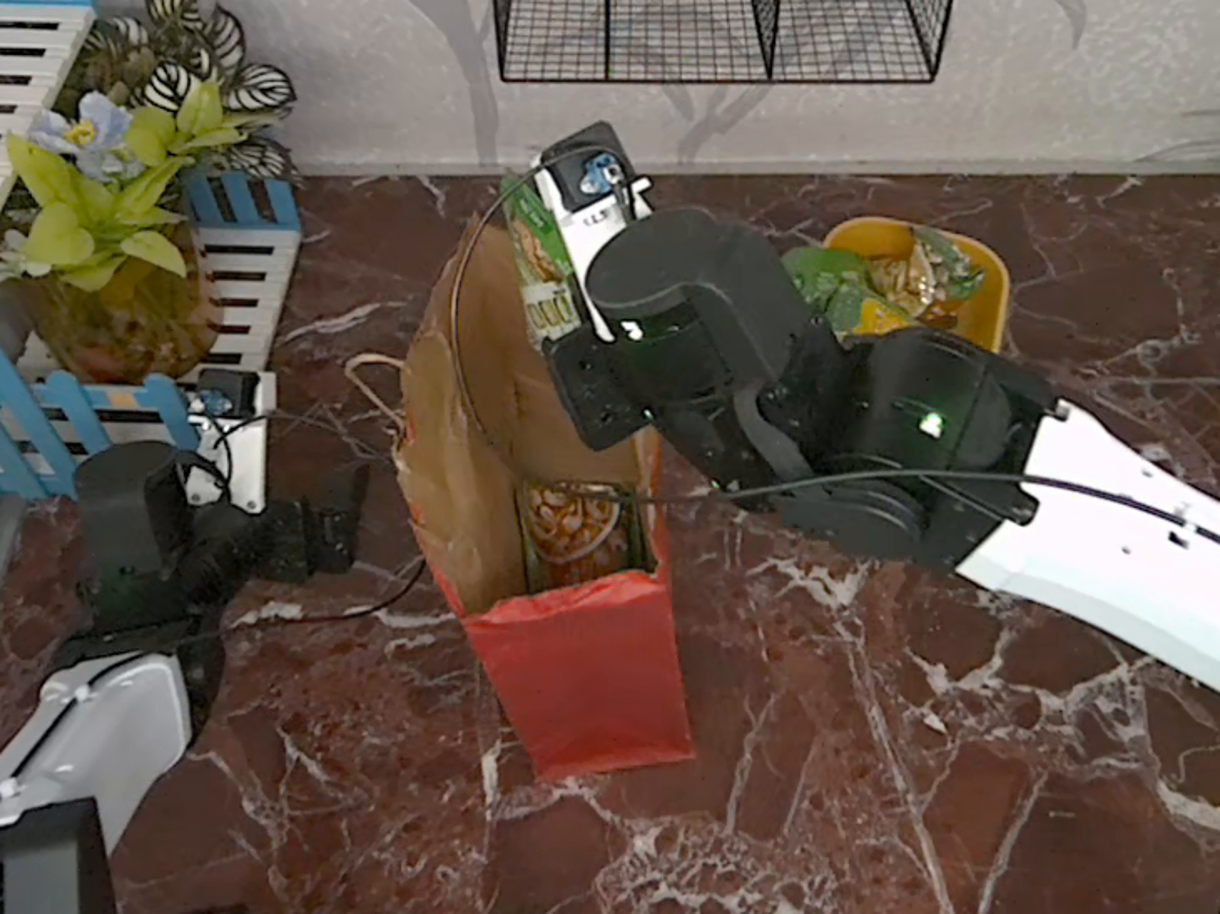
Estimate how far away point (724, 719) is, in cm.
88.6
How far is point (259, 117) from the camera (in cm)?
92.6
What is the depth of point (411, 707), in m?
0.895
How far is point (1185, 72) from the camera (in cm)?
119.7
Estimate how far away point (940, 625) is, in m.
0.933
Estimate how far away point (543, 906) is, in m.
0.810
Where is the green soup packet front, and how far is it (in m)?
(577, 530), 0.959 m
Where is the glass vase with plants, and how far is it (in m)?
(162, 84), 0.899 m
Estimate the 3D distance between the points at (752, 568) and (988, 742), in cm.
21.0
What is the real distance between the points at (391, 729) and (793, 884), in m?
0.298
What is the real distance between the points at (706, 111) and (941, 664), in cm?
57.3
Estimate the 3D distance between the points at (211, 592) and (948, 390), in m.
0.496
